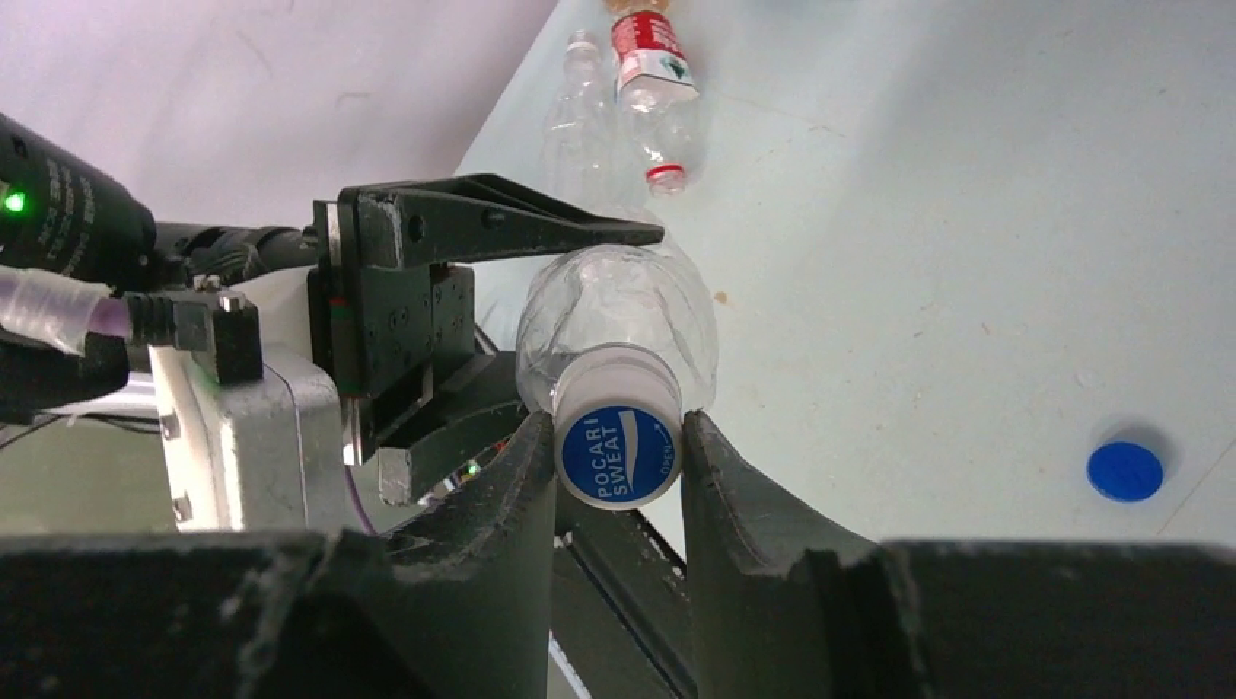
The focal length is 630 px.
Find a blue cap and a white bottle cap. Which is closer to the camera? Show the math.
Blue cap: at (1125, 466), depth ~ 31.0 cm
White bottle cap: at (615, 393), depth ~ 12.9 cm
Comparison: 12.9 < 31.0
Answer: white bottle cap
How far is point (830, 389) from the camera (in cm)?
41.4
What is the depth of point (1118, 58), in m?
0.36
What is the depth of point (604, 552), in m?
0.48
